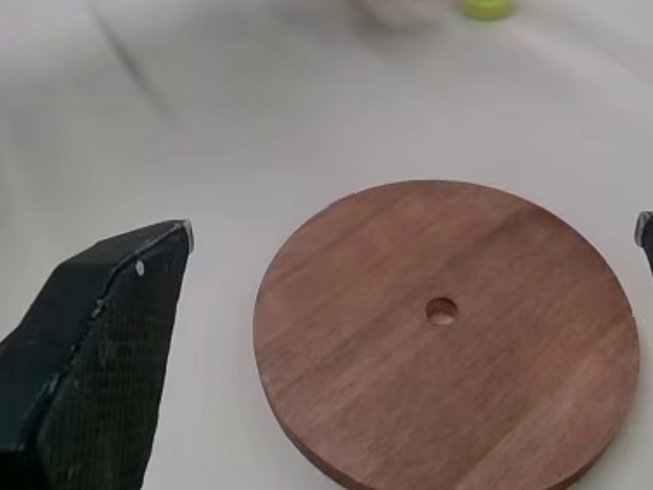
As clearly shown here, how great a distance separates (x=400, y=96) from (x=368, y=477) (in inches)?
8.26

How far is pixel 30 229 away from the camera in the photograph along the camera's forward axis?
0.312 meters

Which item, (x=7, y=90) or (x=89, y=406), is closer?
(x=89, y=406)

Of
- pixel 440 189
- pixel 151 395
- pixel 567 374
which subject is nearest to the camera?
pixel 151 395

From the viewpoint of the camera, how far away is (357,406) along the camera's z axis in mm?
234

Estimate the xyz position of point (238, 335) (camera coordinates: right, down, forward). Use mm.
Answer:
(-33, 34, 267)

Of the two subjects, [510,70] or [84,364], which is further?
[510,70]

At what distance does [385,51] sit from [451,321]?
0.196 metres

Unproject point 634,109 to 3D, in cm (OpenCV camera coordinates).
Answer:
(16.2, -7.1, 34.4)

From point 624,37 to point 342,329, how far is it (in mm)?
268

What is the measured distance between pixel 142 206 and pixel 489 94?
189mm

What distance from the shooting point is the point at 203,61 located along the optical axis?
389 millimetres

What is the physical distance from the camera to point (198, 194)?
1.042 feet

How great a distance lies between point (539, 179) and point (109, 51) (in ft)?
0.854

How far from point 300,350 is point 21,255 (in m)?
0.139

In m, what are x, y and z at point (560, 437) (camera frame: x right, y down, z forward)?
(0.076, 0.062, 0.223)

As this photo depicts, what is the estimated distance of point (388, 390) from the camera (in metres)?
0.237

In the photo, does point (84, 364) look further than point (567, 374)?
No

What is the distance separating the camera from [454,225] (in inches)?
11.13

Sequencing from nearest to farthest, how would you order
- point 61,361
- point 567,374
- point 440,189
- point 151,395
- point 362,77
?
point 61,361 < point 151,395 < point 567,374 < point 440,189 < point 362,77

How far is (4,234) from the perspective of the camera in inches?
12.23

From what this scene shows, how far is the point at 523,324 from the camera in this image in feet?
0.823

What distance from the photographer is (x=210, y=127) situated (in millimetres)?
350
